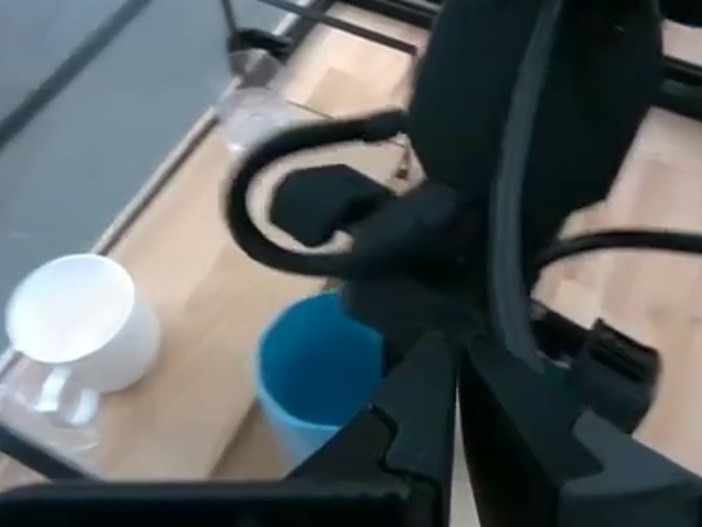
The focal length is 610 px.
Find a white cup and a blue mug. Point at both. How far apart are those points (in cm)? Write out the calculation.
White cup: at (84, 326), depth ≈ 42.8 cm
Blue mug: at (319, 354), depth ≈ 34.8 cm
Difference across the image ≈ 17.9 cm
Depth difference = 42.8 − 34.8 = 8.0 cm
Total distance = √(difference across the image² + depth difference²) = √(17.9² + 8.0²) = 19.6 cm
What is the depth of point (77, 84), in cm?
186.3
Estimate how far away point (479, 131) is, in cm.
16.1
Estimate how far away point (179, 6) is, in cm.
206.2
